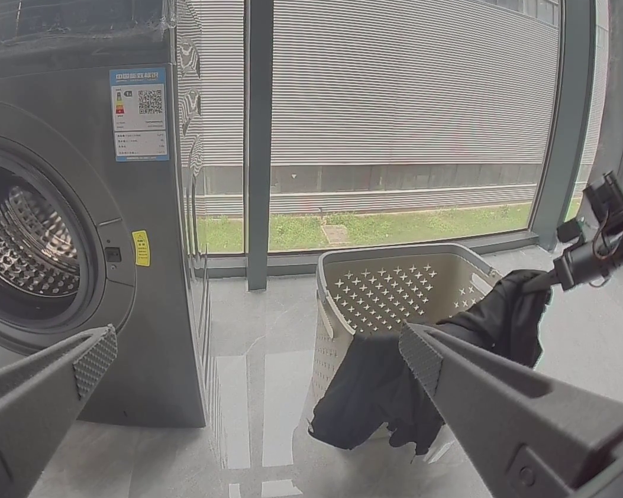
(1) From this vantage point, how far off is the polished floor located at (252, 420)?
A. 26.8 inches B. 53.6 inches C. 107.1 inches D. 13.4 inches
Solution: A
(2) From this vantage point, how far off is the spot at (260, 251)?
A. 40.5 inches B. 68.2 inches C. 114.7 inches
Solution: A
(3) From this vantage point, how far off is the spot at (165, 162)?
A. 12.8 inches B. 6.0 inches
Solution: A
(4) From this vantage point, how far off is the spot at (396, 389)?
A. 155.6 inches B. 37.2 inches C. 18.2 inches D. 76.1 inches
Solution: C
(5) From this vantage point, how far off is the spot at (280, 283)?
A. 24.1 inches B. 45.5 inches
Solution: B
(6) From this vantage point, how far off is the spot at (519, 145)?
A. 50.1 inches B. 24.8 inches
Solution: A
